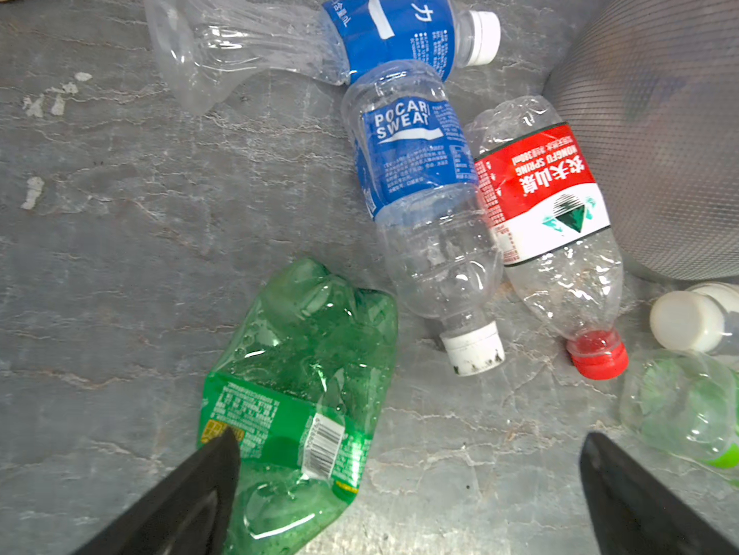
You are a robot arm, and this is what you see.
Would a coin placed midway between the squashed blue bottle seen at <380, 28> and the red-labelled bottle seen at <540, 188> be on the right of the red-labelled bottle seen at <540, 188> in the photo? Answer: no
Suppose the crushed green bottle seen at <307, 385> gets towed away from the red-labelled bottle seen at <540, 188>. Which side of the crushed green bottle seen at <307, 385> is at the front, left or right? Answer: left
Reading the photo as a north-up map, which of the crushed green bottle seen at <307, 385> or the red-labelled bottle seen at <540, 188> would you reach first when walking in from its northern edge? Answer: the red-labelled bottle
